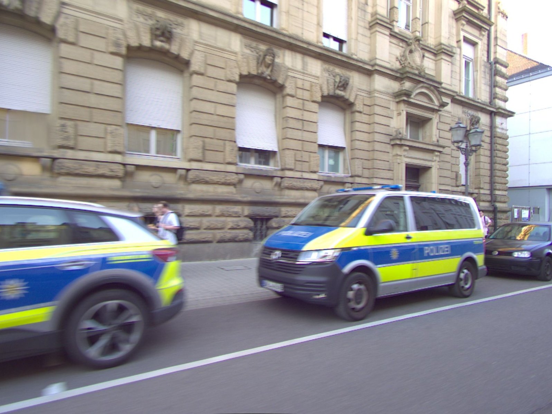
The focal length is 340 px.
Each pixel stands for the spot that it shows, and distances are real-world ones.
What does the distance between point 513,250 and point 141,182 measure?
1000 centimetres

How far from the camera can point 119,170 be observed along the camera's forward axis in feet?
29.5

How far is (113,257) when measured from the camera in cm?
330

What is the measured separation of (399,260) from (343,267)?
1269 millimetres

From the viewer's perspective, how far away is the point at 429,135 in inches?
652

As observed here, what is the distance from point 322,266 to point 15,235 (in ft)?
11.5

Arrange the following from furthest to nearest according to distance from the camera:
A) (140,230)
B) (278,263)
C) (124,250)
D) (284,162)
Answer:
(284,162) > (278,263) > (140,230) > (124,250)

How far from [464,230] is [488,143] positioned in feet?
53.8

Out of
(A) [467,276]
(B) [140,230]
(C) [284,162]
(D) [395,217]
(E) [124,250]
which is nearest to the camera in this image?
(E) [124,250]

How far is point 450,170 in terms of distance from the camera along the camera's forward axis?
1829cm

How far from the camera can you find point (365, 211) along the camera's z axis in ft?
17.2

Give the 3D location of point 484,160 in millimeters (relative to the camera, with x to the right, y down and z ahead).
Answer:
(11992, -2566, 20303)

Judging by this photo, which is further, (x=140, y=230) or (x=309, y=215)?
(x=309, y=215)

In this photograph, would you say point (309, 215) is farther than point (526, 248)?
No

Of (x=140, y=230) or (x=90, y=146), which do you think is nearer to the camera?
(x=140, y=230)

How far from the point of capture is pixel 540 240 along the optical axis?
9049 mm

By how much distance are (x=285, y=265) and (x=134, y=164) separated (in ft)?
21.2

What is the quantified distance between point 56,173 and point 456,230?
9.08m

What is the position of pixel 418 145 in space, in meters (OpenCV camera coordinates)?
(6.42, -2.67, 15.75)

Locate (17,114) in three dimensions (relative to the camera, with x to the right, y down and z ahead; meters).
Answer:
(-6.59, -2.26, 8.30)

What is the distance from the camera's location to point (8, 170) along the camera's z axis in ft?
25.6

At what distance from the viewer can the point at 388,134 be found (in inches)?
598

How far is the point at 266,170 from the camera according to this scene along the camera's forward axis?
38.9ft
